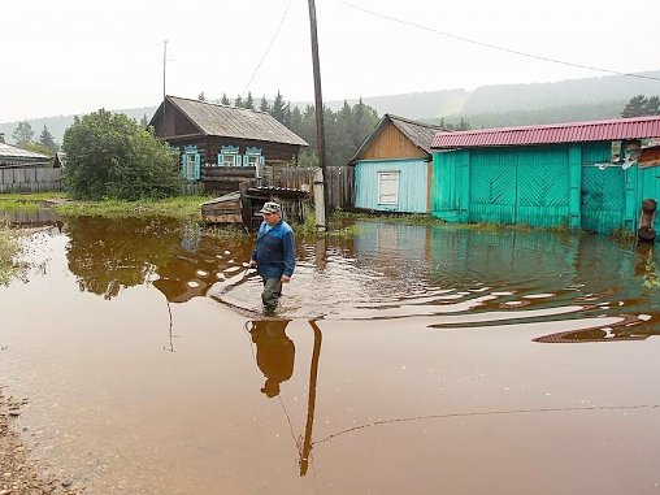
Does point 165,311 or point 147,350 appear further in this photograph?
point 165,311

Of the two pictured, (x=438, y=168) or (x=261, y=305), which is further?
(x=438, y=168)

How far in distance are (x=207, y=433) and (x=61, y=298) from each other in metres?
5.17

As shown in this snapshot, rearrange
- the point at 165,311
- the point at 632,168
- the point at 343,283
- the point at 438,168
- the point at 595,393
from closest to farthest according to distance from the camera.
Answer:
the point at 595,393 < the point at 165,311 < the point at 343,283 < the point at 632,168 < the point at 438,168

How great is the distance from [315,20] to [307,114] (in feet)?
212

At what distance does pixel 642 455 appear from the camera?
368 centimetres

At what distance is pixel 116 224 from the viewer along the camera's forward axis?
18.6 meters

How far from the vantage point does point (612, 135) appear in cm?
1583

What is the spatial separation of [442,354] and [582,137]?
13.3m

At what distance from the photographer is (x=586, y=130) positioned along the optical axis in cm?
1652

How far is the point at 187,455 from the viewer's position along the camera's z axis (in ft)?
11.9

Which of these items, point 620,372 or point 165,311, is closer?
point 620,372

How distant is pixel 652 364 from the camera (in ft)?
17.7

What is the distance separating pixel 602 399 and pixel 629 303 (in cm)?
365

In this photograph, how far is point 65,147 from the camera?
27506 mm

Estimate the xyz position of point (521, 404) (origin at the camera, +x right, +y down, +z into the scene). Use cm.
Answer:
(157, 129, 448)

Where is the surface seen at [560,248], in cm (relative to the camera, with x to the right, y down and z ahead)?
(556, 3, 1319)

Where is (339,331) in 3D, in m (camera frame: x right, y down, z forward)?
(0.11, 1.00, 6.42)

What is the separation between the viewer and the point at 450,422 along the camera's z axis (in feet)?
13.7

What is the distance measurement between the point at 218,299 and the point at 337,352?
2.93 metres

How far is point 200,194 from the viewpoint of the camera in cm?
2775

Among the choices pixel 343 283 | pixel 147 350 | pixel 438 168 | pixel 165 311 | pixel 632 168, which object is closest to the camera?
pixel 147 350

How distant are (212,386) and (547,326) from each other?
4.10 m
